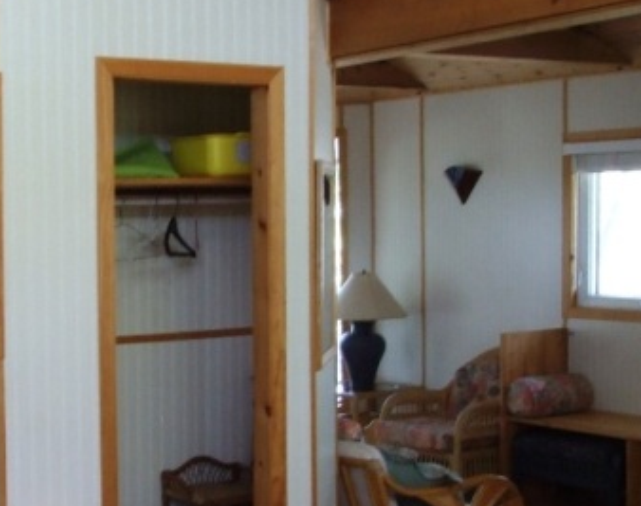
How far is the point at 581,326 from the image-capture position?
777 cm

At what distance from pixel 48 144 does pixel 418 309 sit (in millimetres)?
5123

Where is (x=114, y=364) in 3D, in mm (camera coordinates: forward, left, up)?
(4086, 590, -321)

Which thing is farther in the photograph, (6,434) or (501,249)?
(501,249)

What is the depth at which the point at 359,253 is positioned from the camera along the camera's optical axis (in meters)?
9.15

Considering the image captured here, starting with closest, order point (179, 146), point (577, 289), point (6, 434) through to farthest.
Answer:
point (6, 434), point (179, 146), point (577, 289)

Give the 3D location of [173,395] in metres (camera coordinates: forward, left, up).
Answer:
(5.06, 0.52, -0.50)

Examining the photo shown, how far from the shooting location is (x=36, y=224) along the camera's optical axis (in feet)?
12.8

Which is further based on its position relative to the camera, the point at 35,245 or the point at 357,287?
the point at 357,287

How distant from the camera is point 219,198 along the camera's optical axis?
5.09m

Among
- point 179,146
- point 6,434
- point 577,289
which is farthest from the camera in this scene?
point 577,289

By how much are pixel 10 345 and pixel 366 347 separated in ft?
16.3

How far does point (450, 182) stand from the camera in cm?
855

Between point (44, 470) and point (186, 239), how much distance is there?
1.35m

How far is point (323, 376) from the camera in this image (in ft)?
15.7

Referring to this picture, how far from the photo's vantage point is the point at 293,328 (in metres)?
4.43

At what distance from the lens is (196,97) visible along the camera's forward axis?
17.1 ft

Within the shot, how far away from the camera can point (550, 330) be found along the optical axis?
7.80 m

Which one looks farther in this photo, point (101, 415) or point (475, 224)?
point (475, 224)

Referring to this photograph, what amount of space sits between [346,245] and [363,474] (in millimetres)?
4099

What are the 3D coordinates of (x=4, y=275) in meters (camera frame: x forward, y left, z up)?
(3.84, 0.85, -0.06)

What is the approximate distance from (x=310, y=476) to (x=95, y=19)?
1550 mm

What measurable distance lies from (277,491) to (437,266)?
444cm
